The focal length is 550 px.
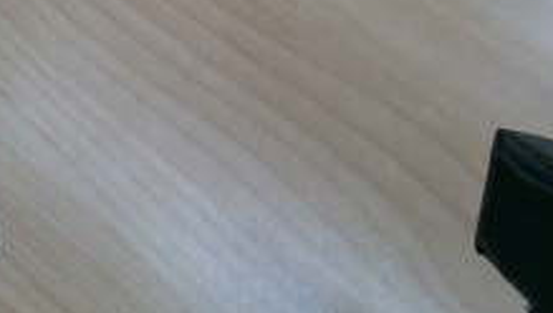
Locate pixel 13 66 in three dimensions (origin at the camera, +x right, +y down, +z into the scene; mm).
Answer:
(-87, -29, 169)

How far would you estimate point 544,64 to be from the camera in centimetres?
19.1

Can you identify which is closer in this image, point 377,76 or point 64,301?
point 64,301

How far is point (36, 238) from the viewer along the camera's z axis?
144 millimetres

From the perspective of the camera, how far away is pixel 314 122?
17.1 centimetres

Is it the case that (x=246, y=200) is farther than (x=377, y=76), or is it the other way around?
(x=377, y=76)

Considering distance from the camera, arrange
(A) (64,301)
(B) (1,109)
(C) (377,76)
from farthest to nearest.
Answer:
(C) (377,76) → (B) (1,109) → (A) (64,301)

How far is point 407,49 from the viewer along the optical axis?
0.189 metres

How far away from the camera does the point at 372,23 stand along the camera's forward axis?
0.193 meters

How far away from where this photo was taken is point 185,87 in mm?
173

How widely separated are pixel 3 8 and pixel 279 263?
130mm

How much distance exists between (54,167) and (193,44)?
0.203ft

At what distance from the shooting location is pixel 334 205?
159 millimetres

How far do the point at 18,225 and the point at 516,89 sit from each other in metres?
0.156

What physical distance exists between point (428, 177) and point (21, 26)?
0.141 m

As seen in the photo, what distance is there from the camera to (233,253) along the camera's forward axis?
0.149 meters

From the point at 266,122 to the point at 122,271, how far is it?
0.061 metres

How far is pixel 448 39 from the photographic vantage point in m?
0.193

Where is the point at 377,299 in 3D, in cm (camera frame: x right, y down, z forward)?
(2.5, 3.6, 14.8)

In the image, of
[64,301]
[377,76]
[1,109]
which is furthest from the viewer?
[377,76]

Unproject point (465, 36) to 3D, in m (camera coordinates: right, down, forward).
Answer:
(0.062, -0.041, 0.194)

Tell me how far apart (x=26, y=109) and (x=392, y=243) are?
115mm
